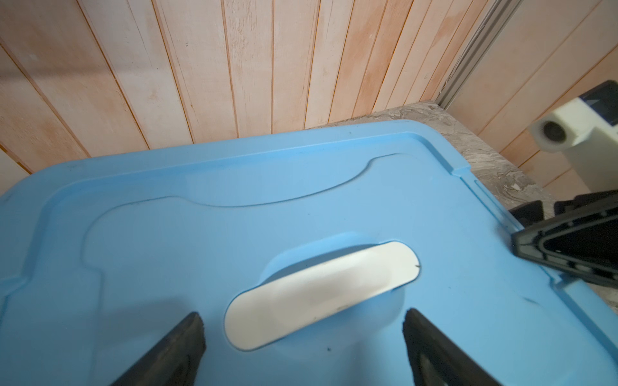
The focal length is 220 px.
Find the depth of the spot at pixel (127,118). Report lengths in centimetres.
30.0 centimetres
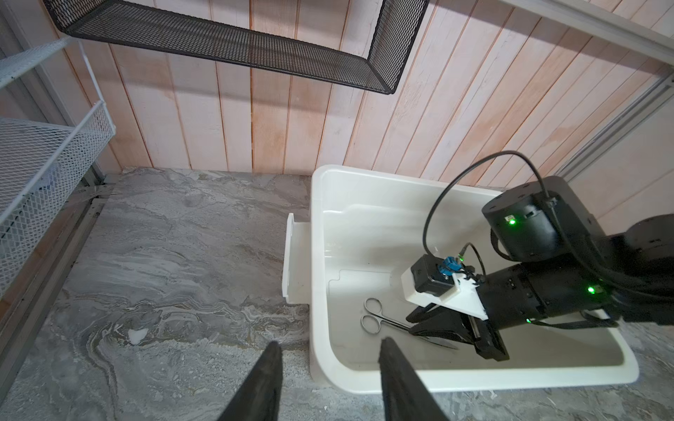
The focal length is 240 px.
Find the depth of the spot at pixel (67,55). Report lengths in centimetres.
32.7 centimetres
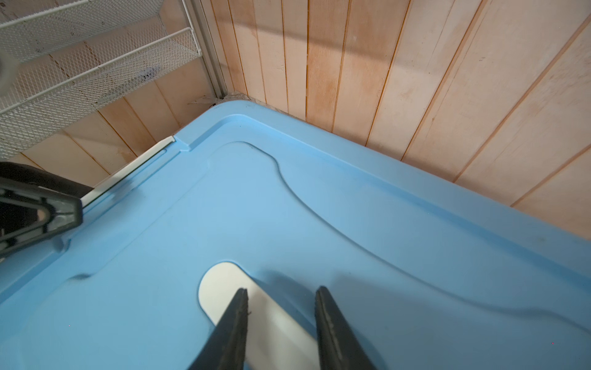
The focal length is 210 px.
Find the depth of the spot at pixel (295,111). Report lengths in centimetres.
45.8 centimetres
